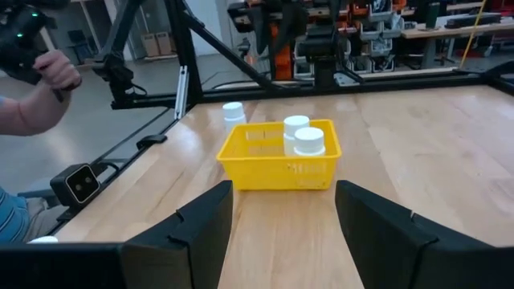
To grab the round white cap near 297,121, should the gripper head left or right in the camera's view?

right

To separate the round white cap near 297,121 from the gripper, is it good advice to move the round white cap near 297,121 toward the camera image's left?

no

